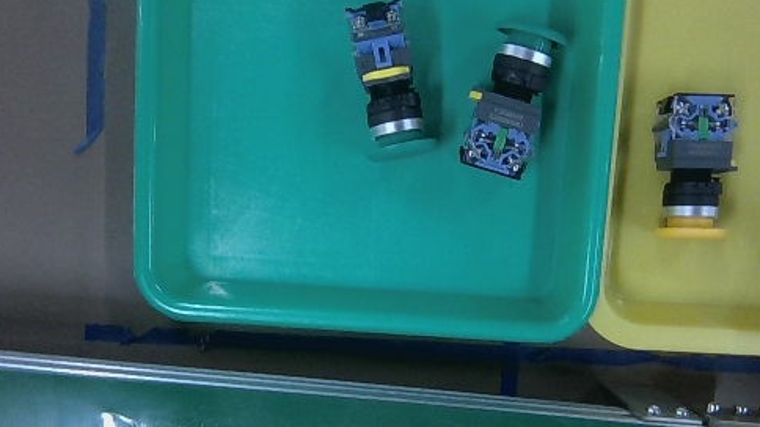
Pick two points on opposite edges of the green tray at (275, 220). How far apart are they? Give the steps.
True size ≈ 24.9 cm
Edge pixels: (137, 111), (613, 123)
Size in pixels = sqrt((613 - 137)^2 + (123 - 111)^2) = 476 px
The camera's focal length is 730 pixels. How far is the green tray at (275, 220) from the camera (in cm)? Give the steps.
Distance = focal length * true size / size in pixels = 730 * 24.9 / 476 = 38.2 cm
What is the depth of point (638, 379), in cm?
43.5
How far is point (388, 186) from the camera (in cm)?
41.3
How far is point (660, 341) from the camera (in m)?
0.403
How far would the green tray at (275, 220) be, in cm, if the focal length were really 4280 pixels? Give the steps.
Distance = focal length * true size / size in pixels = 4280 * 24.9 / 476 = 223.9 cm
